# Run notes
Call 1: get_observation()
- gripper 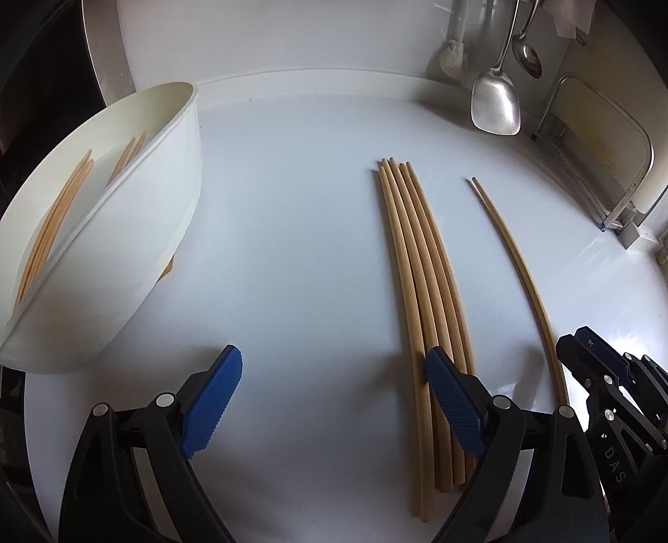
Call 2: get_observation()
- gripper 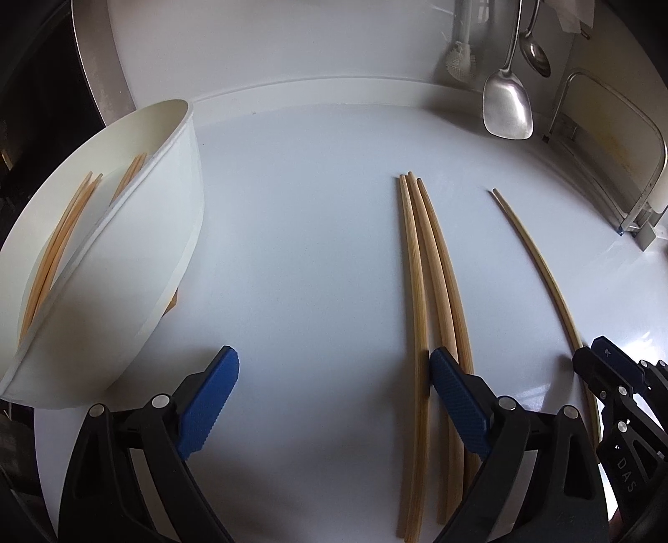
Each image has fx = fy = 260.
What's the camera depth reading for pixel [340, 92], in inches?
About 11.1 inches
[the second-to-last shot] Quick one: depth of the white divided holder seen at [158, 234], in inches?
About 4.5 inches
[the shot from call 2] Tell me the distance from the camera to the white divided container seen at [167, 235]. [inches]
About 4.3 inches
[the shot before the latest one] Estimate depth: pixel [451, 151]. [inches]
About 9.1 inches
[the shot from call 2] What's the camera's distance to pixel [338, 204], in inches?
About 7.0 inches
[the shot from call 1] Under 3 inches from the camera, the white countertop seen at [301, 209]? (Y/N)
N
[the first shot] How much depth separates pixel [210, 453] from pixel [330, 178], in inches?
About 3.9 inches
